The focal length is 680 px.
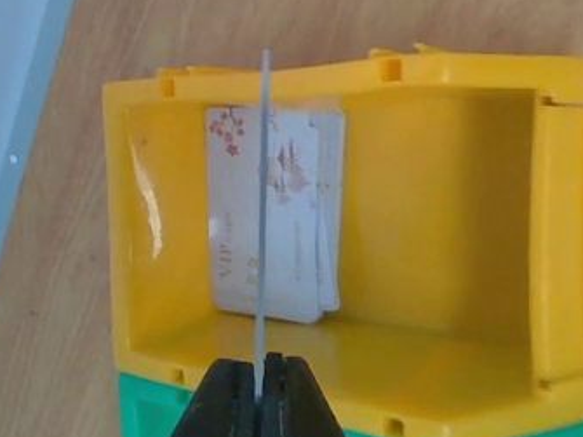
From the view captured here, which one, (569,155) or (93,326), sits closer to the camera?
(569,155)

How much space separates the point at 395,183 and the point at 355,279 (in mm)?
47

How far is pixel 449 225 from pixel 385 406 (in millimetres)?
87

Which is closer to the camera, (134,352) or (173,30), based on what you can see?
(134,352)

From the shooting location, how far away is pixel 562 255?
8.87 inches

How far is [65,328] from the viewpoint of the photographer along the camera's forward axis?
41.8 cm

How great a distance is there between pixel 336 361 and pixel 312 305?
0.125 feet

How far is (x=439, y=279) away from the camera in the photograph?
0.949 ft

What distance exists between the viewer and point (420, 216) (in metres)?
0.289

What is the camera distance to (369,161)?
0.295m

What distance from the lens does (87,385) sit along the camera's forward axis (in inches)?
16.40

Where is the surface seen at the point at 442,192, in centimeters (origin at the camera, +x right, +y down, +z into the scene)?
(6.2, -1.1, 28.3)

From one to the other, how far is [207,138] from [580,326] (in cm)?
16.7

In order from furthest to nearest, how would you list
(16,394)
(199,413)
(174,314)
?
(16,394) > (174,314) > (199,413)

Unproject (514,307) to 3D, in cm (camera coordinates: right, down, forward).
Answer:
(8.7, 3.4, 27.5)

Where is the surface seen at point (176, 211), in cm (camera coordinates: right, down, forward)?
(-5.0, -0.3, 29.5)

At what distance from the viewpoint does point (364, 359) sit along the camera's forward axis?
267 mm

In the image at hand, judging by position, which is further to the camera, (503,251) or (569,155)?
(503,251)

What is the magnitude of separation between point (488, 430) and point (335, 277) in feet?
0.319

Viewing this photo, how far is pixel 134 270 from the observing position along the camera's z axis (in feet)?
0.912

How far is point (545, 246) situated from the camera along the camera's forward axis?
22.3cm

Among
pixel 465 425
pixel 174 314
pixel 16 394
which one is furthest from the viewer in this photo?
pixel 16 394

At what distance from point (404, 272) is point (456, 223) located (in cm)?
3.2
